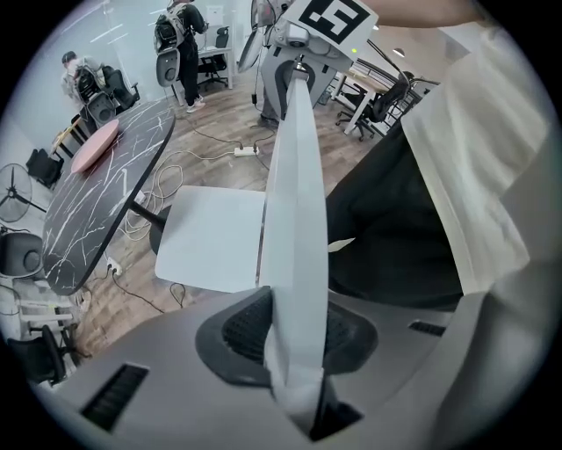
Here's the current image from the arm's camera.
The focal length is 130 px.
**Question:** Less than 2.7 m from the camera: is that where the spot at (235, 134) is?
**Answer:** Yes

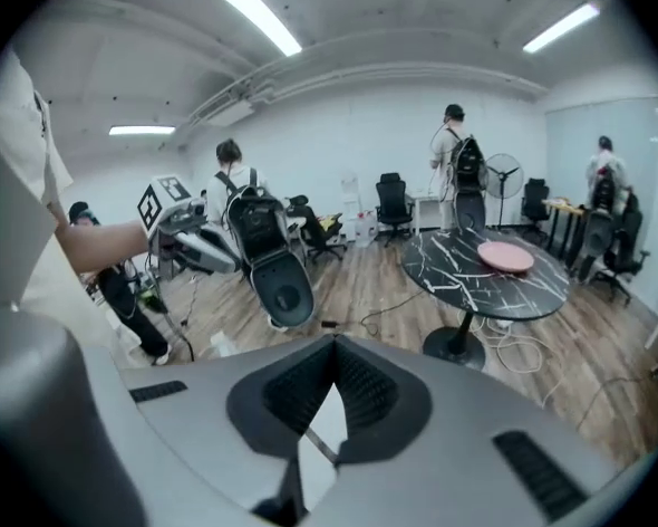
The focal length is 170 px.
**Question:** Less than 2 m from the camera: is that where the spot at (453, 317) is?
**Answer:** Yes

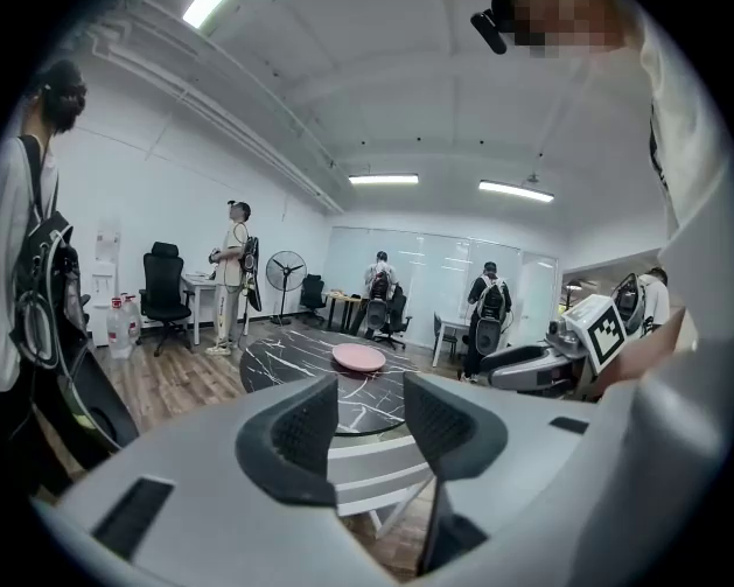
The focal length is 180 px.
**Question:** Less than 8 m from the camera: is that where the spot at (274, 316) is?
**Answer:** Yes

